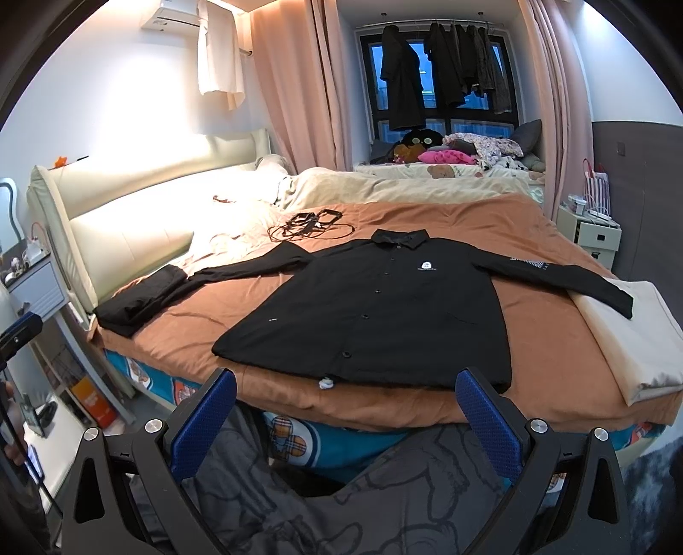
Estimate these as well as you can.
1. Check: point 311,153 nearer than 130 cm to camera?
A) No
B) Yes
A
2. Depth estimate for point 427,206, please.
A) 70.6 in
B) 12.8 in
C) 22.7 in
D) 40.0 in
D
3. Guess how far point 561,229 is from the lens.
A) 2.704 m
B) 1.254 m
B
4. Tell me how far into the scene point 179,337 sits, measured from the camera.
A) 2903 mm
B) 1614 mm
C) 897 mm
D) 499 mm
D
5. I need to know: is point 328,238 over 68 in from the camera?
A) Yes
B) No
B
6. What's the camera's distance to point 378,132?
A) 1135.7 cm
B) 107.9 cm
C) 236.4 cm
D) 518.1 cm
C
